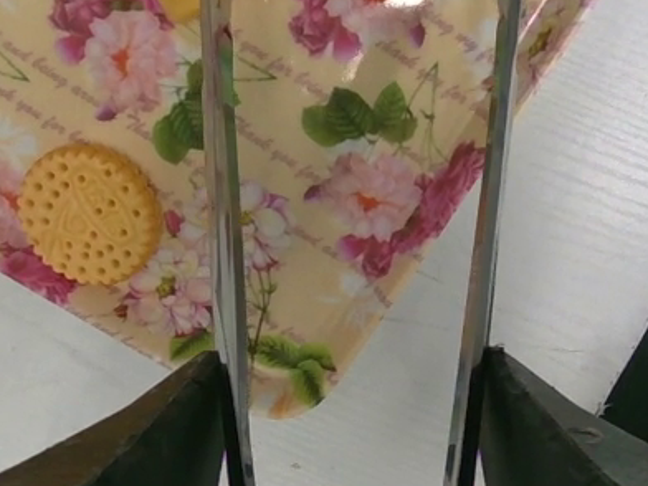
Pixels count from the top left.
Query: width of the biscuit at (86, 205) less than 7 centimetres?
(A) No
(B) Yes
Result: (B)
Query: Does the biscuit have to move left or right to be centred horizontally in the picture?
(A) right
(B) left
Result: (A)
